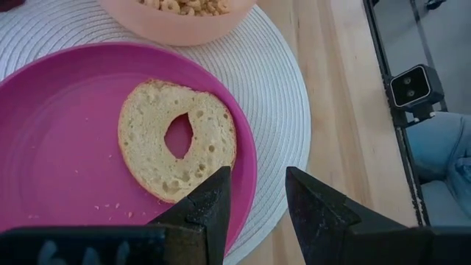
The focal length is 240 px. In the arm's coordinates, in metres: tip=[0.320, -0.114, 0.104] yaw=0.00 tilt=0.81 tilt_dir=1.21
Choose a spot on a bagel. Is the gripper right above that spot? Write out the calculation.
Bagel: pixel (178, 140)
Going straight down, the gripper lands at: (208, 203)
Gap right in the image ≈ -0.030 m
Gap up in the image ≈ 0.048 m
Image right, in the arm's axes = (cos(yaw), sin(yaw)) = (cos(0.00), sin(0.00)) = (1.000, 0.000)
Image up, in the arm's axes = (-sin(yaw), cos(yaw)) = (0.000, 1.000)
Move = gap right · image right + gap up · image up = -0.030 · (1.000, 0.000) + 0.048 · (0.000, 1.000) = (-0.030, 0.048) m
Goal = tip + move = (0.320, -0.114) + (-0.030, 0.048) = (0.290, -0.066) m
Distance to move = √((-0.030)² + 0.048²) = 0.057 m
Lined up (within 0.02 m)? 0.057 ≥ 0.02, so no
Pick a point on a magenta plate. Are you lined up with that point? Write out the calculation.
Magenta plate: pixel (65, 110)
Going straight down, the gripper lands at: (208, 203)
Gap right in the image ≈ -0.117 m
Gap up in the image ≈ 0.064 m
Image right, in the arm's axes = (cos(yaw), sin(yaw)) = (cos(0.00), sin(0.00)) = (1.000, 0.000)
Image up, in the arm's axes = (-sin(yaw), cos(yaw)) = (0.000, 1.000)
Move = gap right · image right + gap up · image up = -0.117 · (1.000, 0.000) + 0.064 · (0.000, 1.000) = (-0.117, 0.064) m
Goal = tip + move = (0.320, -0.114) + (-0.117, 0.064) = (0.203, -0.050) m
Distance to move = √((-0.117)² + 0.064²) = 0.133 m
Lined up (within 0.02 m)? 0.133 ≥ 0.02, so no
